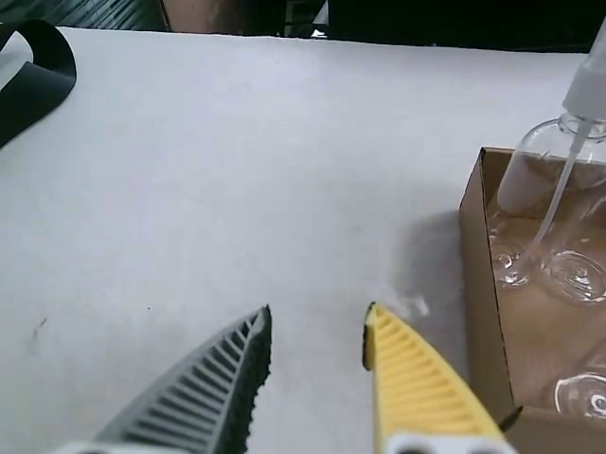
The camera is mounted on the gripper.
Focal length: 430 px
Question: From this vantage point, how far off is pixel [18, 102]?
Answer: 0.357m

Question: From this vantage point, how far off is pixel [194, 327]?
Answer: 0.232m

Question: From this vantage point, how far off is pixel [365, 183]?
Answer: 0.302m

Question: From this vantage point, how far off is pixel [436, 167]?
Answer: 0.311m

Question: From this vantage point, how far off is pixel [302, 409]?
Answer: 0.204m

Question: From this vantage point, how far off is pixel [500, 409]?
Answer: 0.165m

